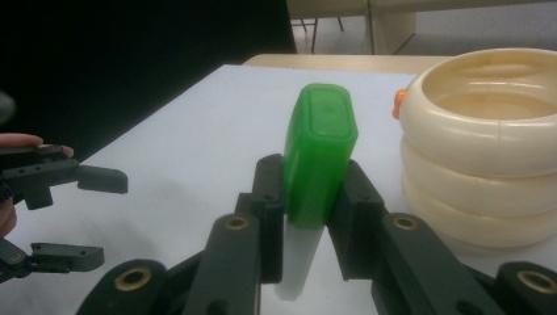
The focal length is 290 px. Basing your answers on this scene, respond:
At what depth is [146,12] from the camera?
799 mm

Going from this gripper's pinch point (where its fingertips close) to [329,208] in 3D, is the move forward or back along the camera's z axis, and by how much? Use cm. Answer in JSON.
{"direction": "back", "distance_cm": 2.4}

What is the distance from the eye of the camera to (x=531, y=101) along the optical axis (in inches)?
7.43

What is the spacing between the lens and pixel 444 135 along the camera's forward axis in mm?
152

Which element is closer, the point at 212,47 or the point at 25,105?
the point at 25,105

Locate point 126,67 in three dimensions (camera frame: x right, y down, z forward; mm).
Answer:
(-418, -252, 786)

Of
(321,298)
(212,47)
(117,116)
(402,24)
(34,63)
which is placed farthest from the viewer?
(402,24)

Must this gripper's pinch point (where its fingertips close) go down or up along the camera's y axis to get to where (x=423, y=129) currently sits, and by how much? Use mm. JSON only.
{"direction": "up", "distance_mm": 25}

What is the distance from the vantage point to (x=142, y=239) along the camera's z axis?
0.946 ft

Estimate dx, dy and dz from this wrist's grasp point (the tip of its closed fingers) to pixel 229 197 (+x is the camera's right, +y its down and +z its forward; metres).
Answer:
(-0.059, 0.033, 0.185)

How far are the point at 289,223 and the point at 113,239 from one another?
0.915ft

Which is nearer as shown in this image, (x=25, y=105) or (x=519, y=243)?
(x=519, y=243)

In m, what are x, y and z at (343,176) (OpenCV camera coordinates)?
(0.019, 0.005, 0.081)

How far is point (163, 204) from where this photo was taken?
32.1cm

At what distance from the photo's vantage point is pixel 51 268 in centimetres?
19.3

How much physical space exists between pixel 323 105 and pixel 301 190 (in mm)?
25

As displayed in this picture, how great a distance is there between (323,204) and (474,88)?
7.28 inches

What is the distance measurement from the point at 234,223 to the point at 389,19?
1.89 metres

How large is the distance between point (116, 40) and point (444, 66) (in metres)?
0.82

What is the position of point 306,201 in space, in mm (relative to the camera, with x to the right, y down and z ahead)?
(9, 13, 86)

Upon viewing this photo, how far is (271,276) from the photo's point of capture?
0.267 ft

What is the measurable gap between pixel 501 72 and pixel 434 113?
0.08 metres

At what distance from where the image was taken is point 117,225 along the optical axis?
316 millimetres

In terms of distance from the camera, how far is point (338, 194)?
8.6 centimetres

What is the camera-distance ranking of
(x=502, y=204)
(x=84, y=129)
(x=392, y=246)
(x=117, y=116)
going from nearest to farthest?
(x=392, y=246), (x=502, y=204), (x=84, y=129), (x=117, y=116)

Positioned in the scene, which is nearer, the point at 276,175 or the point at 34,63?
the point at 276,175

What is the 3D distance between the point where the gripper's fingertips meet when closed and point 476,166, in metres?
0.10
